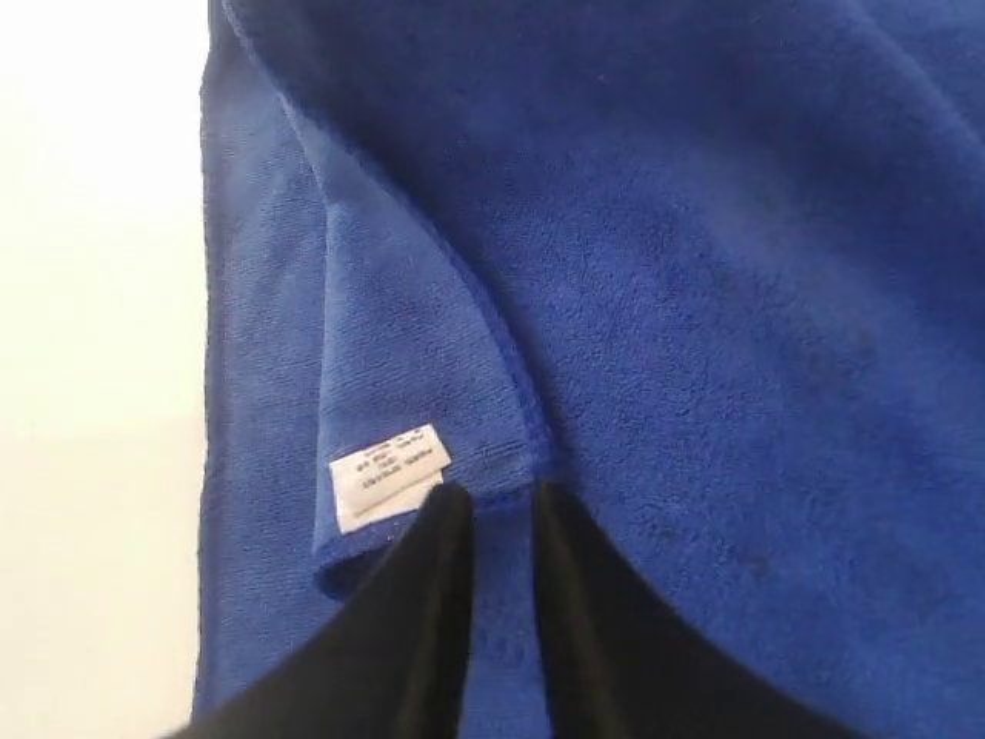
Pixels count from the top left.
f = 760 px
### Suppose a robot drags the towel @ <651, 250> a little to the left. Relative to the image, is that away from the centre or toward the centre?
toward the centre

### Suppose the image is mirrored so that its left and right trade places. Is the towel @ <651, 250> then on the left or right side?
left

